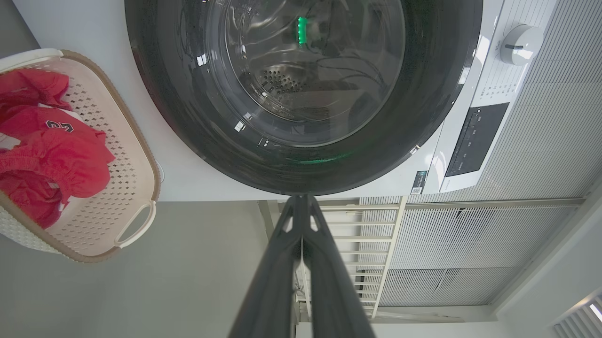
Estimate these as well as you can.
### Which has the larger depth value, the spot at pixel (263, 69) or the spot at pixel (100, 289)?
The spot at pixel (100, 289).

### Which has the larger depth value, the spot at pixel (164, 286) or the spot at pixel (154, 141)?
The spot at pixel (164, 286).

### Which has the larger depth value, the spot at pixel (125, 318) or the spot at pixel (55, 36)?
The spot at pixel (125, 318).

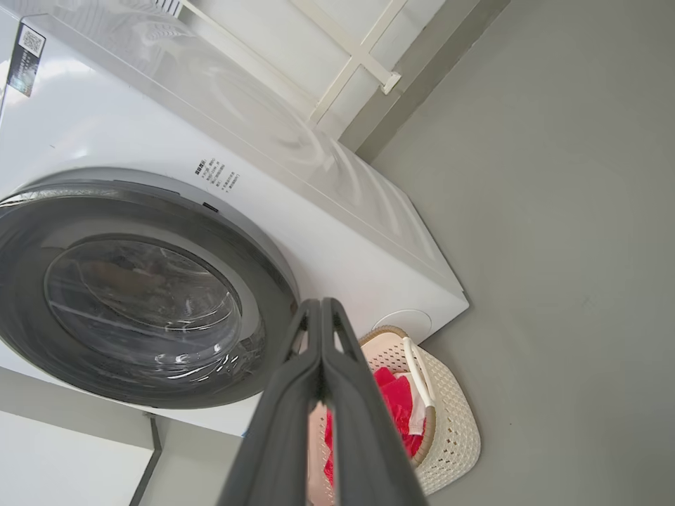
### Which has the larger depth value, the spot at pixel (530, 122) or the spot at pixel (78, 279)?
The spot at pixel (530, 122).

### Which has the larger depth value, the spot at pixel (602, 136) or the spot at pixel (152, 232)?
The spot at pixel (602, 136).

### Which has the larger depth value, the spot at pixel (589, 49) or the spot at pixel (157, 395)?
The spot at pixel (589, 49).

